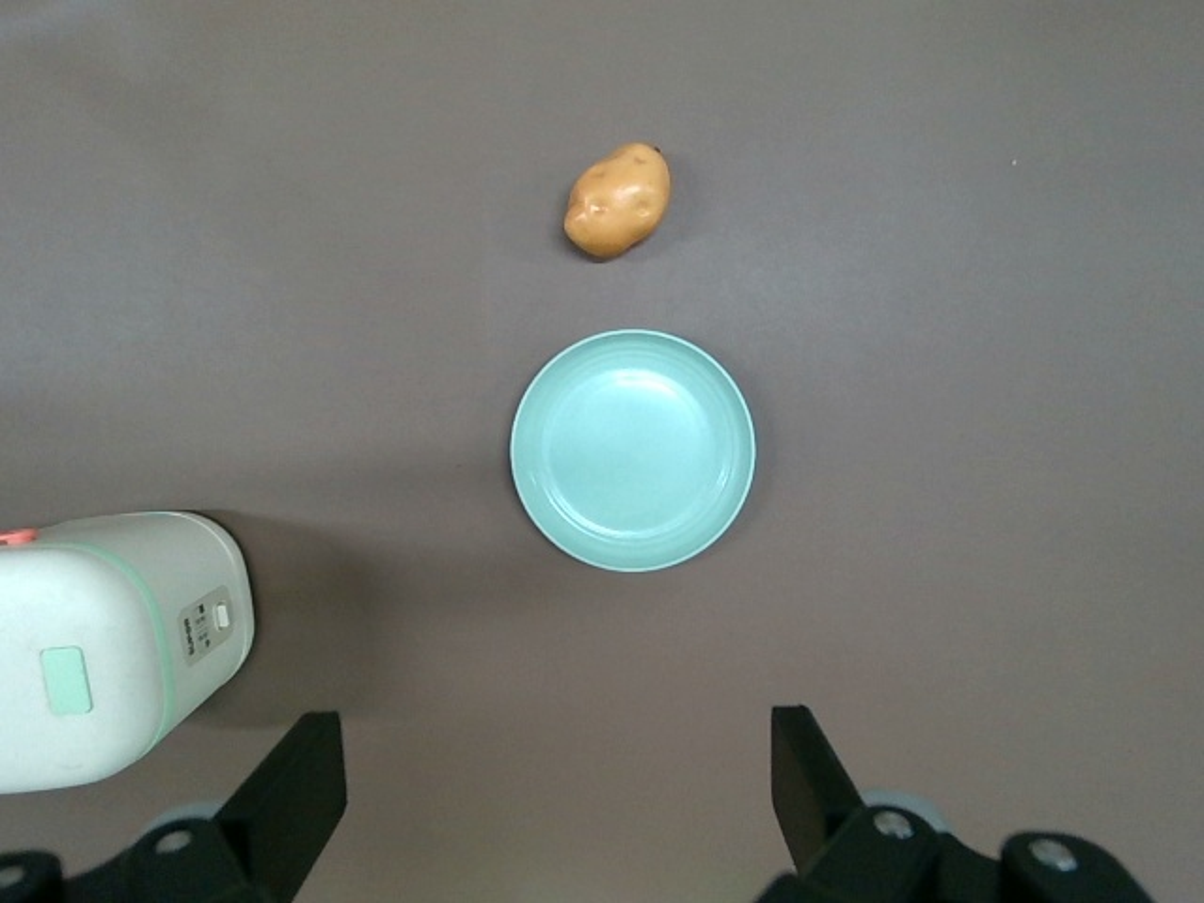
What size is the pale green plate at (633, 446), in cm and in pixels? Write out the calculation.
True span ≈ 19.7 cm
Opposite edges: (512, 451), (753, 451)
Span in the image = 753 − 512 = 241 px
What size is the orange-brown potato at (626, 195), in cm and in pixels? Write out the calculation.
True span ≈ 8.7 cm
Opposite edges: (569, 234), (666, 169)
Span in the image = √((666 − 569)² + (234 − 169)²) = 117 px
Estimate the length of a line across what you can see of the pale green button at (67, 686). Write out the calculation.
True span ≈ 4.3 cm
Opposite edges: (60, 648), (72, 713)
Span in the image = √((72 − 60)² + (713 − 648)²) = 66 px
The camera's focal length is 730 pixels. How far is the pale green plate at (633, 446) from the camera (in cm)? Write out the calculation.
Depth = focal length × true span ÷ span in the image = 730 × 19.7 ÷ 241 = 59.7 cm
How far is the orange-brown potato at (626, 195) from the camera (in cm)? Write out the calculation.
Depth = focal length × true span ÷ span in the image = 730 × 8.7 ÷ 117 = 54.3 cm
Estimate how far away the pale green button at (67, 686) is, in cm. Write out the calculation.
Depth = focal length × true span ÷ span in the image = 730 × 4.3 ÷ 66 = 47.6 cm
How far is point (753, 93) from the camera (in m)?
0.575
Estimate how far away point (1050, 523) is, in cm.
61.5
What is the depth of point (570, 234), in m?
0.556
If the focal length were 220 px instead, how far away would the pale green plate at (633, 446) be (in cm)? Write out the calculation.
Depth = focal length × true span ÷ span in the image = 220 × 19.7 ÷ 241 = 18.0 cm
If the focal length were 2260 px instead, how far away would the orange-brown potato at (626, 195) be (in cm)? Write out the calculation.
Depth = focal length × true span ÷ span in the image = 2260 × 8.7 ÷ 117 = 168.1 cm
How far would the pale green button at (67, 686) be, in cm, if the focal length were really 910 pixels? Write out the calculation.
Depth = focal length × true span ÷ span in the image = 910 × 4.3 ÷ 66 = 59.3 cm
